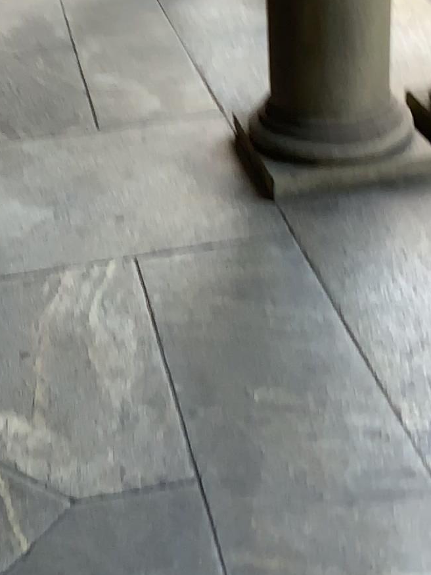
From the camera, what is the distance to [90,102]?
4.08 meters

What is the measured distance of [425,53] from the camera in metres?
3.75

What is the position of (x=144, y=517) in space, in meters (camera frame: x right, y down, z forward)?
(-0.16, 0.49, 2.33)

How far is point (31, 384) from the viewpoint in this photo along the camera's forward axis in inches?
107

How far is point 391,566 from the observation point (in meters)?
2.20

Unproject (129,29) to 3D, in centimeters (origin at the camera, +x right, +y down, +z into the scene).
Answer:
(-39, -119, 472)

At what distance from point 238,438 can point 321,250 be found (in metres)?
0.81

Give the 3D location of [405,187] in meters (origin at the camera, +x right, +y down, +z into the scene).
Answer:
(0.61, -0.33, 3.41)

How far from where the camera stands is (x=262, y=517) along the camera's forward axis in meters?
2.31

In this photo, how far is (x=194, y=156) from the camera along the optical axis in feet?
12.0

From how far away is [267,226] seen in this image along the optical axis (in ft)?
10.7

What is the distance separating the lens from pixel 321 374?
268 centimetres

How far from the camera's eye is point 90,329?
2878mm
